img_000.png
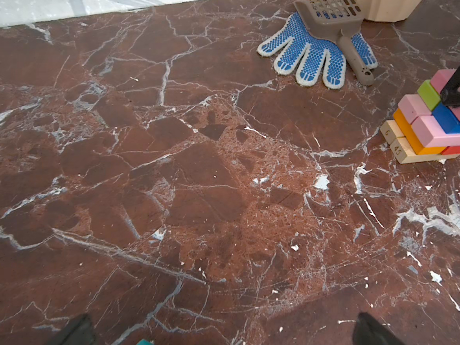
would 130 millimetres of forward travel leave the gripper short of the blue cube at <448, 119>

Yes

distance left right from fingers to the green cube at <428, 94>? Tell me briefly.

About 225 millimetres right.

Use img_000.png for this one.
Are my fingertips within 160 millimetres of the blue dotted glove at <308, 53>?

No

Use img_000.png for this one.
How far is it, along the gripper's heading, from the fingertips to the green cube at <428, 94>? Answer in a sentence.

I'd say 228 millimetres.

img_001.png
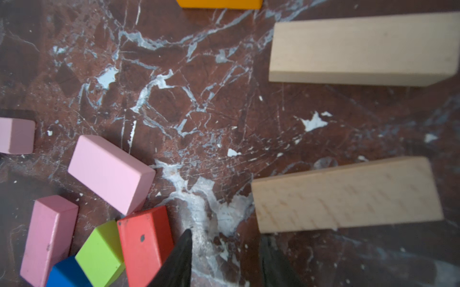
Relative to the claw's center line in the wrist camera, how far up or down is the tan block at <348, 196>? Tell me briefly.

34 millimetres up relative to the gripper axis.

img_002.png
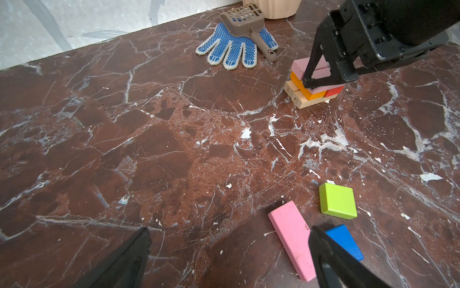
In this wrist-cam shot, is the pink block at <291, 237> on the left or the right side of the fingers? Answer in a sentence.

For the pink block at <291, 237>, it's right.

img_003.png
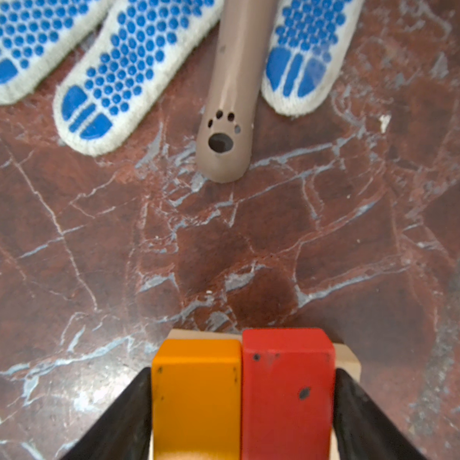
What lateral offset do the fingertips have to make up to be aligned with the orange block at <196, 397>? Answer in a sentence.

That's 13 millimetres left.

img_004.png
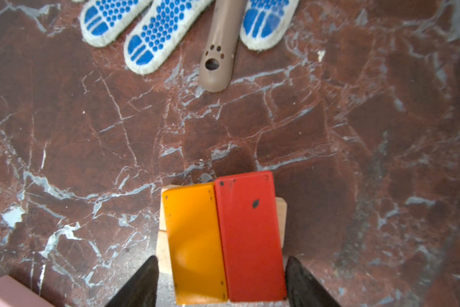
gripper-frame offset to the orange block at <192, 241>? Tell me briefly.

14 millimetres left, 10 millimetres up and 6 millimetres forward, gripper frame.

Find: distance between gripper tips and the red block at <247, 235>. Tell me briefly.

Looks like 22 millimetres.

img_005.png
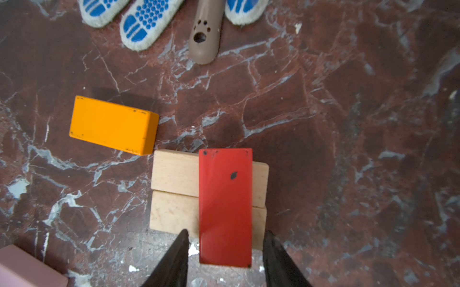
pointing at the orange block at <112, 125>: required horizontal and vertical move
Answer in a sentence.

You'd go 76 millimetres left and 48 millimetres up.

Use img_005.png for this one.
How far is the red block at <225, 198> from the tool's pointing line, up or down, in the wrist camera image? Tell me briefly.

Approximately 24 millimetres up.

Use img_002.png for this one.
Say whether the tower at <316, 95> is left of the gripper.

No

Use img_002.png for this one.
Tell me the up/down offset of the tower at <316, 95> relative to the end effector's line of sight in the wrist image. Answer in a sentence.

It's 37 millimetres up.

